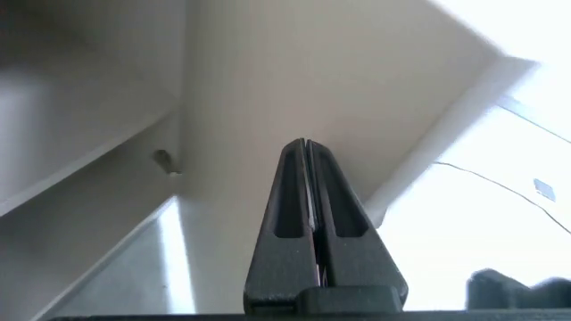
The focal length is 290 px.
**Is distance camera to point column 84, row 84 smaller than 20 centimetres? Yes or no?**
No

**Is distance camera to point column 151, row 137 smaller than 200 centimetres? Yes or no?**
Yes

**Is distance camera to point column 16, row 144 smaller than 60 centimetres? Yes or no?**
Yes

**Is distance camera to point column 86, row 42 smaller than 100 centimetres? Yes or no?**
Yes

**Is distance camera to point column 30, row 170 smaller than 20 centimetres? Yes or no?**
No

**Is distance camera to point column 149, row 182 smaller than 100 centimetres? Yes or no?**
Yes

